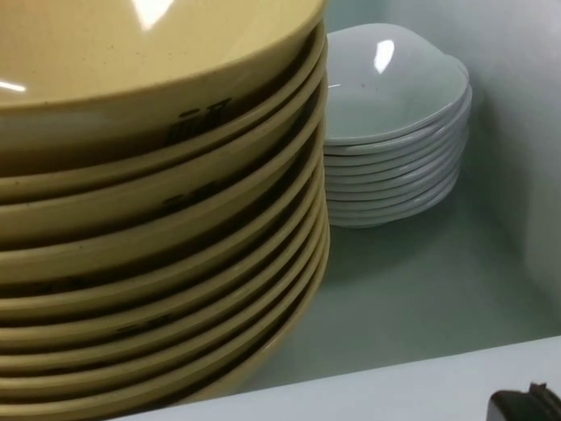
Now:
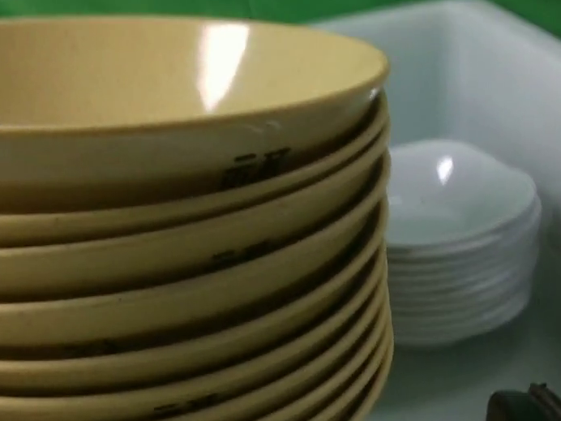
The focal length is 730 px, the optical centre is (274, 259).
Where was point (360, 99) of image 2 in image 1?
[297, 39]
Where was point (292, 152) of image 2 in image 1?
[233, 100]
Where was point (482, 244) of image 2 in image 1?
[414, 138]
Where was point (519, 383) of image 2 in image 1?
[444, 260]
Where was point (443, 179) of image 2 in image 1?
[382, 65]
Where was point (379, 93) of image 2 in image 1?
[316, 25]
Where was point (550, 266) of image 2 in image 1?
[479, 147]
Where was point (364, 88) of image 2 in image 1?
[298, 34]
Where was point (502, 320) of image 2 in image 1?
[431, 205]
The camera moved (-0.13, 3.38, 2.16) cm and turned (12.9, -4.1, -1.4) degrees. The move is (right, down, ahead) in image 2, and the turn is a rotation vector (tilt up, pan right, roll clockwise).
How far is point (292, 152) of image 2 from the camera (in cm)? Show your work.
In image 1: (233, 100)
Lens distortion: small
Corrected for the turn = (233, 100) rotated by (-12.9, 4.1, 1.4) degrees = (288, 267)
Parallax in y = 267 - 152 = 115 px
Pixels from centre = 267 - 259 = 8 px
Depth = (focal length * move down - pixels from centre * move ahead) / parallax = (730 * 3.38 - 8 * 2.16) / 115 = (2467.4 - 17.28) / 115 = 2450.12 / 115 = 21.3 cm
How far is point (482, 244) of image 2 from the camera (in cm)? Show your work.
In image 1: (414, 138)
Lens distortion: small
Corrected for the turn = (414, 138) rotated by (-12.9, 4.1, 1.4) degrees = (468, 307)
Parallax in y = 307 - 244 = 63 px
Pixels from centre = 307 - 259 = 48 px
Depth = (focal length * move down - pixels from centre * move ahead) / parallax = (730 * 3.38 - 48 * 2.16) / 63 = (2467.4 - 103.68) / 63 = 2363.72 / 63 = 37.5 cm
